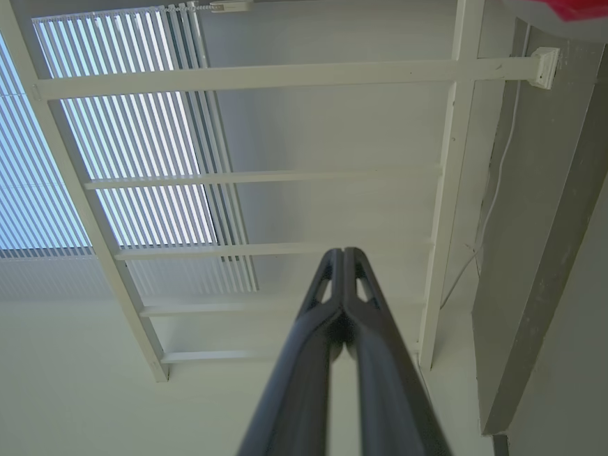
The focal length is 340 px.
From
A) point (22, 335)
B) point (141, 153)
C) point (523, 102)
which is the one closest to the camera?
point (523, 102)

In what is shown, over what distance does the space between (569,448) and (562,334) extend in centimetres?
24.6

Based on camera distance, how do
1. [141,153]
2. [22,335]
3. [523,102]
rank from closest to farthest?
1. [523,102]
2. [141,153]
3. [22,335]

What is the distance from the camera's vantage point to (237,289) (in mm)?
1157

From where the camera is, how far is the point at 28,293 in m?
1.30

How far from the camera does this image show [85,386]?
1159 millimetres

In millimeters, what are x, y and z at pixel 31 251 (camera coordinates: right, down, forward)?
(-922, 79, 1202)

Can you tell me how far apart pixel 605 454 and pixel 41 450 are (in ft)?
4.92

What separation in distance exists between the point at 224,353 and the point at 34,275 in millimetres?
736

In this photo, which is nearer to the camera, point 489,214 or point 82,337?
point 489,214

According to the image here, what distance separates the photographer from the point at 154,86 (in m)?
0.67

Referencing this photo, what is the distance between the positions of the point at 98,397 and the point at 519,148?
1.40 m

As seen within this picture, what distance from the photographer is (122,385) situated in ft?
3.77

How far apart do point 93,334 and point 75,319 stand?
97 mm

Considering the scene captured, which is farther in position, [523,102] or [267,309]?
[267,309]

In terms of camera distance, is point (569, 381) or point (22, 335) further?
point (22, 335)

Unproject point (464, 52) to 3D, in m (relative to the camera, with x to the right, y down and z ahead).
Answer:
(0.302, -0.333, 0.623)

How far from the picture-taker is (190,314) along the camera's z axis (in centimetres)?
112.8

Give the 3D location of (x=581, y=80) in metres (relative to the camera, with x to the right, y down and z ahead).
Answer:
(0.466, -0.250, 0.531)

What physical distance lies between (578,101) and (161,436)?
1.36 metres

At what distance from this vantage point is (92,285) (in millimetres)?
1258

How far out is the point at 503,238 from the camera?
2.478 feet

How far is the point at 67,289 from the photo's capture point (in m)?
1.28
